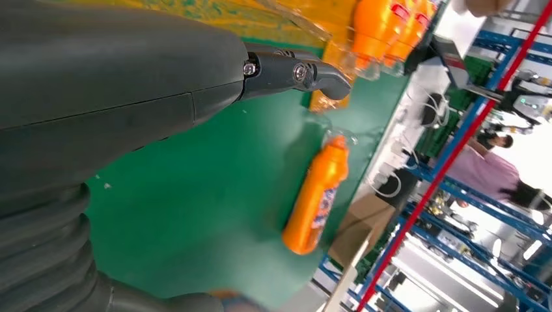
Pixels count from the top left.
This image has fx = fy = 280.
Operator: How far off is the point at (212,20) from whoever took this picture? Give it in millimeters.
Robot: 276
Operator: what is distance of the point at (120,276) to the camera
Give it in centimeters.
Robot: 35.2
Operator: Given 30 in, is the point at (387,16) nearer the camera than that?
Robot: Yes
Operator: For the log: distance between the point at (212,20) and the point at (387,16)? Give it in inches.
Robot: 9.7
